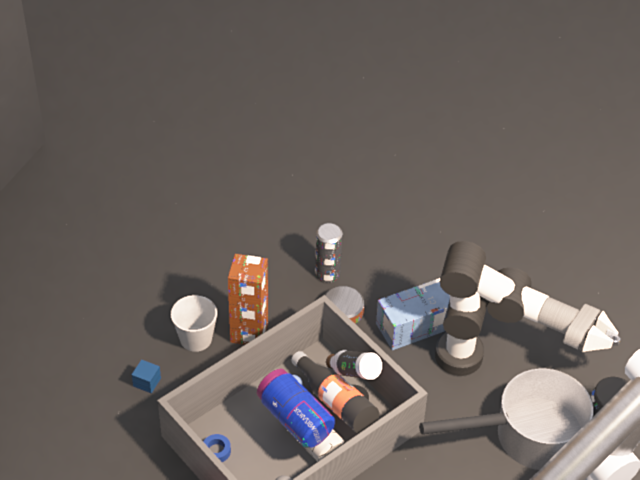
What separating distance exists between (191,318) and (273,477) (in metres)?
0.395

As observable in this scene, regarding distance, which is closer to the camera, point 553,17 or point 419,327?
point 419,327

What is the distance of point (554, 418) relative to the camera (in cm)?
280.7

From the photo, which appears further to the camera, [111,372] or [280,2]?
[280,2]

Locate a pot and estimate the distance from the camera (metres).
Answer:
(531,416), 2.809 metres

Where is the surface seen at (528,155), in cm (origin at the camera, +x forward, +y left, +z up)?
(328.2, -47.1, 19.1)

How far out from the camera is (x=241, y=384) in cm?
282.4

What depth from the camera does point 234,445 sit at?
2754 mm

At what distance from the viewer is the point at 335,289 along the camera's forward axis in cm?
296.8

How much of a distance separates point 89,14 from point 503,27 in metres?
1.019

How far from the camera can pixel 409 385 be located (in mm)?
2717

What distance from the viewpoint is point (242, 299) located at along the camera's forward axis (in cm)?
280.5

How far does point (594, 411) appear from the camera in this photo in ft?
8.967

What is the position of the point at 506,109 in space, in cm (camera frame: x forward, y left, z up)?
(337.9, -43.4, 30.4)

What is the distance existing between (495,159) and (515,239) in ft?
0.788

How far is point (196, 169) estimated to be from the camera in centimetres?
323.2

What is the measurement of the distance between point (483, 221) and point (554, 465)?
31.04 inches

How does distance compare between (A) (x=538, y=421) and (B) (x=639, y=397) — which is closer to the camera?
(B) (x=639, y=397)
